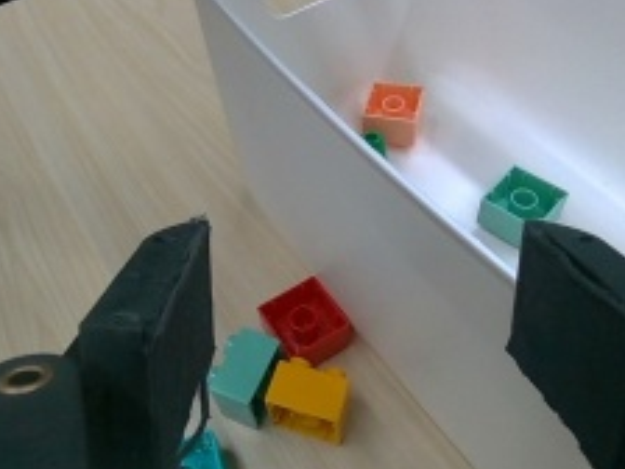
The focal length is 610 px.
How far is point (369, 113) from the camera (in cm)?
34.9
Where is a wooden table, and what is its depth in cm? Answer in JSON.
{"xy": [43, 127], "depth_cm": 40.2}
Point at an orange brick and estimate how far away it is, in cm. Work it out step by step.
Location: (394, 110)
Edge pixels: (365, 112), (420, 119)
Size in the image = √((420 − 365)² + (119 − 112)²) = 55 px
Physical size ≈ 3.2 cm
Depth = focal length × physical size / size in the image = 610 × 3.2 / 55 = 35.5 cm
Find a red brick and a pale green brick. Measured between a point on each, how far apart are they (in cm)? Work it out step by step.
Red brick: at (308, 316), depth ≈ 28.4 cm
Pale green brick: at (244, 378), depth ≈ 25.2 cm
Offset in the image plane ≈ 3.4 cm
Depth offset = 28.4 − 25.2 = 3.2 cm
Total distance = √(offset in the image plane² + depth offset²) = √(3.4² + 3.2²) = 4.7 cm
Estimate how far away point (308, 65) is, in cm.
33.7
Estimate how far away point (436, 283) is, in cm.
17.6
